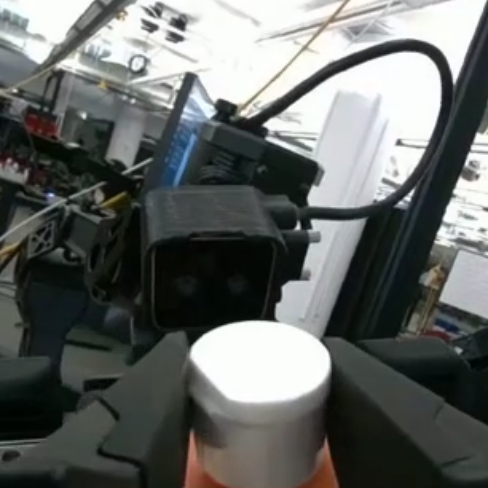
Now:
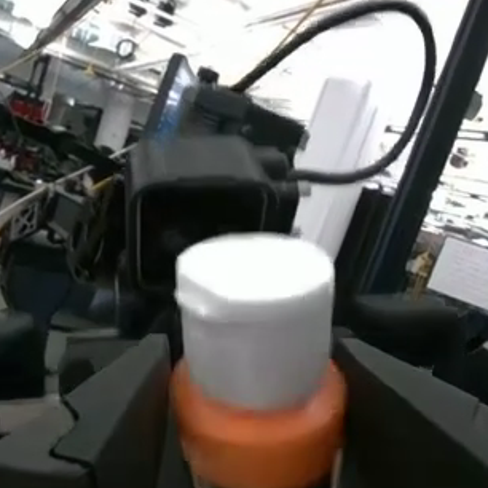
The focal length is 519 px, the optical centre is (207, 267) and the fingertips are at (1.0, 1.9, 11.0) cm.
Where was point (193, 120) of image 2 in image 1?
[209, 159]
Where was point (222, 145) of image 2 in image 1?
[234, 196]
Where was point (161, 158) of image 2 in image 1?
[175, 209]
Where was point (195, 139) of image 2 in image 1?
[208, 188]
